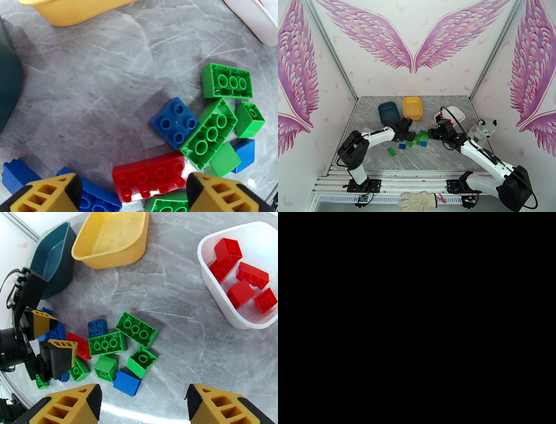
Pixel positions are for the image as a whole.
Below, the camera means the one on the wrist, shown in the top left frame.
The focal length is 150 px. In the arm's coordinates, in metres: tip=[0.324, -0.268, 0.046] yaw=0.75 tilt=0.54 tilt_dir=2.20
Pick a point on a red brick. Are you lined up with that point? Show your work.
Red brick: at (149, 176)
Where the gripper would land: (135, 170)
Offset right in the image ≈ 0.012 m
Offset up in the image ≈ -0.005 m
Image right, in the arm's axes = (cos(yaw), sin(yaw)) = (cos(0.75), sin(0.75)) = (0.732, 0.682)
Image up, in the arm's axes = (-sin(yaw), cos(yaw)) = (-0.682, 0.732)
Move = offset right × image right + offset up × image up = 0.012 × (0.732, 0.682) + (-0.005) × (-0.682, 0.732) = (0.012, 0.005) m
Goal = tip + move = (0.324, -0.268) + (0.012, 0.005) = (0.336, -0.263) m
Length of the move = √(0.012² + 0.005²) = 0.013 m
Lined up (within 0.02 m)? 0.013 < 0.02, so yes
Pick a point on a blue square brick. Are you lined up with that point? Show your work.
Blue square brick: at (175, 122)
Where the gripper would land: (135, 170)
Offset right in the image ≈ 0.032 m
Offset up in the image ≈ 0.039 m
Image right, in the arm's axes = (cos(yaw), sin(yaw)) = (cos(0.75), sin(0.75)) = (0.732, 0.682)
Image up, in the arm's axes = (-sin(yaw), cos(yaw)) = (-0.682, 0.732)
Move = offset right × image right + offset up × image up = 0.032 × (0.732, 0.682) + 0.039 × (-0.682, 0.732) = (-0.003, 0.050) m
Goal = tip + move = (0.324, -0.268) + (-0.003, 0.050) = (0.321, -0.218) m
Length of the move = √((-0.003)² + 0.050²) = 0.050 m
Lined up (within 0.02 m)? 0.050 ≥ 0.02, so no
